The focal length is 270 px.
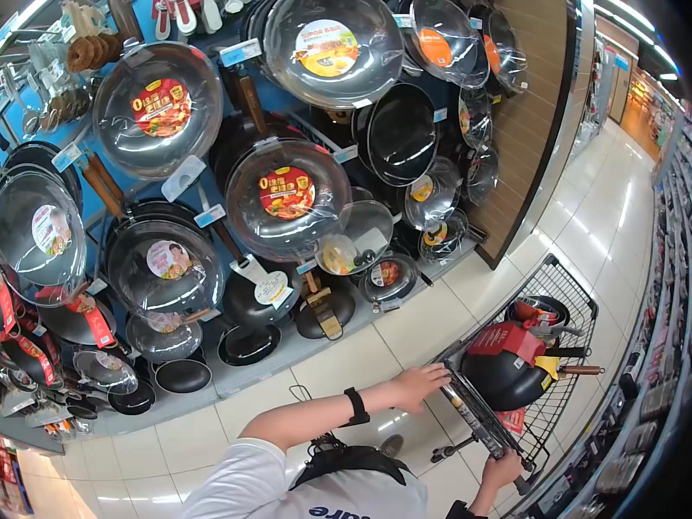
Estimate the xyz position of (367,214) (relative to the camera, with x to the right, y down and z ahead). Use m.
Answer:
(0.081, -0.164, 0.963)

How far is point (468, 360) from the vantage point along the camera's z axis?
2.822 ft

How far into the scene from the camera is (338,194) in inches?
28.35

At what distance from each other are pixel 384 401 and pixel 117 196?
82.7 centimetres

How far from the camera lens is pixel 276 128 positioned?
2.729 feet

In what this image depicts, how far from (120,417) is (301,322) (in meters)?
1.484

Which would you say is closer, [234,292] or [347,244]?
[234,292]

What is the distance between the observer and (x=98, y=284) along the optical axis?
21.10 inches

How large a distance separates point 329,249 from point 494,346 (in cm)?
75.3

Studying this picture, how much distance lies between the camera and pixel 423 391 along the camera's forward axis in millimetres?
504

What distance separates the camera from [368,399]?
1.493ft

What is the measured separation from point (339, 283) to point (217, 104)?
1096 mm

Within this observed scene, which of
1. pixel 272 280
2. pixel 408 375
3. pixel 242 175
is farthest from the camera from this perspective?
pixel 272 280

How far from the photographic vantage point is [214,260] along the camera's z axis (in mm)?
695

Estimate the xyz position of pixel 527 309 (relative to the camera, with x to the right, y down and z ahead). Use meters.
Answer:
(0.842, 0.231, 0.999)

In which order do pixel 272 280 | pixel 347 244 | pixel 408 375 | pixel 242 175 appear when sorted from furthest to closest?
pixel 347 244 > pixel 272 280 > pixel 242 175 > pixel 408 375

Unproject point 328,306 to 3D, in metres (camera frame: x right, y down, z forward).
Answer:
(-0.091, 0.251, 1.399)

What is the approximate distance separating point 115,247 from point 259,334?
0.898 metres

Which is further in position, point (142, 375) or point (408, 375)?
point (142, 375)

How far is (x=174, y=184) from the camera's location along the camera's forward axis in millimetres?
518

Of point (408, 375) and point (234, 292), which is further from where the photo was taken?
point (234, 292)

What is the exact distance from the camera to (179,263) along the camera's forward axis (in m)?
0.739

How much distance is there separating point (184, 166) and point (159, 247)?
32.0 centimetres
